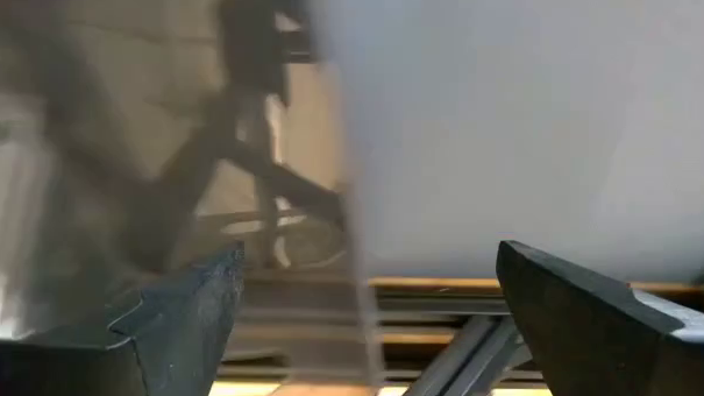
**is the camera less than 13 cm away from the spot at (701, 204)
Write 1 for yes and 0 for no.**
0

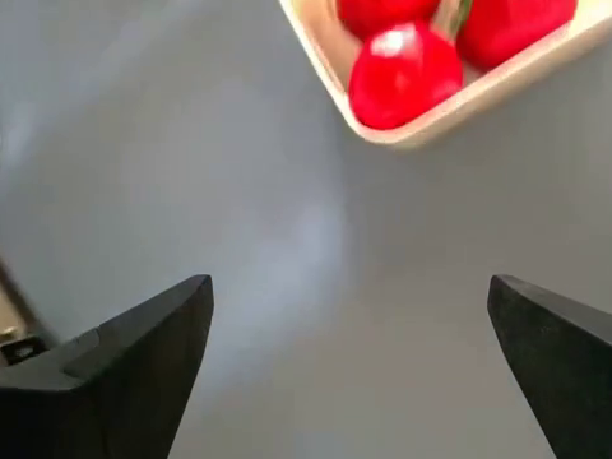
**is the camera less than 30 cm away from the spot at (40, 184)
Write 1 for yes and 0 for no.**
0

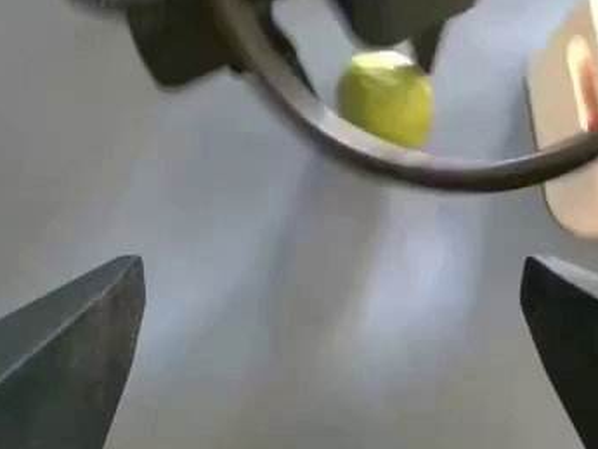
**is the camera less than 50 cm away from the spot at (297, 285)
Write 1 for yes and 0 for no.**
1

